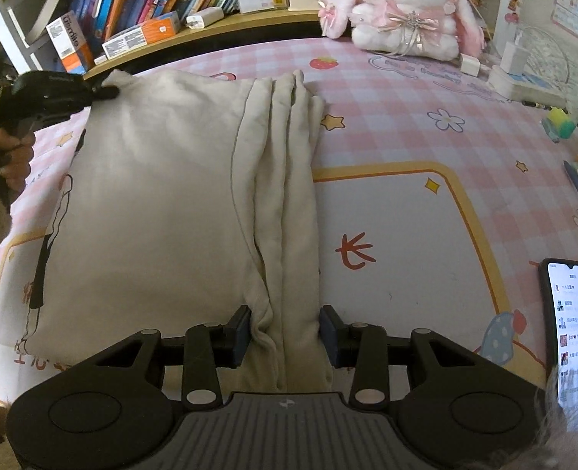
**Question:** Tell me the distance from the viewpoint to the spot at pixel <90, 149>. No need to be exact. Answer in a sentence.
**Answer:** Along the camera's viewing axis, the spot at pixel <90, 149> is 10 inches out.

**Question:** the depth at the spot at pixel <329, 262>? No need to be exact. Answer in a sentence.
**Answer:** Along the camera's viewing axis, the spot at pixel <329, 262> is 7 inches out.

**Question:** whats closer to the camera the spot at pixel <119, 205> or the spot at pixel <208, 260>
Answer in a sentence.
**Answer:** Comparing the spot at pixel <119, 205> with the spot at pixel <208, 260>, the nearer to the camera is the spot at pixel <208, 260>.

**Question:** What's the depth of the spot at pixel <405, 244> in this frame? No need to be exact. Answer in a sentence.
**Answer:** Along the camera's viewing axis, the spot at pixel <405, 244> is 7 inches out.

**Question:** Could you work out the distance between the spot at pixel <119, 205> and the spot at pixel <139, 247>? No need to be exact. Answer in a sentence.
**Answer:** Going straight from the spot at pixel <119, 205> to the spot at pixel <139, 247> covers 2 inches.

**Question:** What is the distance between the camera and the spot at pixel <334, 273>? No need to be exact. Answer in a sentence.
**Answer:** From the viewpoint of this photo, the spot at pixel <334, 273> is 7 inches away.

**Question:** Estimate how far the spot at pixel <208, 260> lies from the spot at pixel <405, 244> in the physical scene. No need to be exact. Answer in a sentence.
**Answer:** A string stretched from the spot at pixel <405, 244> to the spot at pixel <208, 260> would measure 5 inches.

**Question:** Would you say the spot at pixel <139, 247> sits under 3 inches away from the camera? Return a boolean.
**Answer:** False

